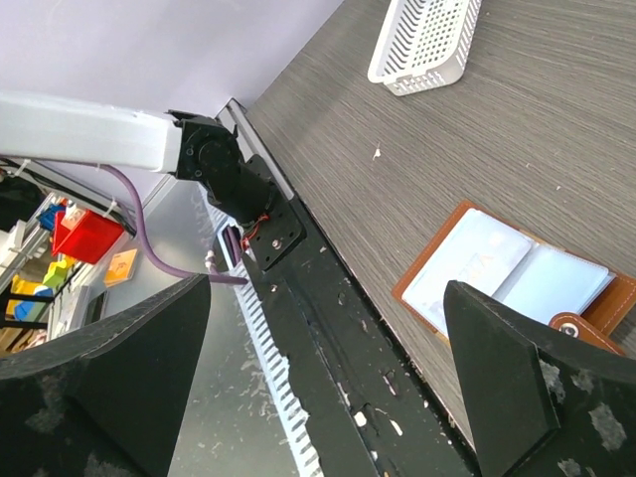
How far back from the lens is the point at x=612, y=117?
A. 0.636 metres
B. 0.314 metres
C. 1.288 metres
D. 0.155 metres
B.
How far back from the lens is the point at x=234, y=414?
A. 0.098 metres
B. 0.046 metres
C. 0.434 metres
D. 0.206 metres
C.
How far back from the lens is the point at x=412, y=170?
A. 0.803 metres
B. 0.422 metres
B.
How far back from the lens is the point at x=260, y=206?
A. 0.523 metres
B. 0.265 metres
A.
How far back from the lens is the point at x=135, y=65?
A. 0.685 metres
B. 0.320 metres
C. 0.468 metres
A.
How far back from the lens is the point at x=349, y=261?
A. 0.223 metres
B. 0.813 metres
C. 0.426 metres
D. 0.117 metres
C.
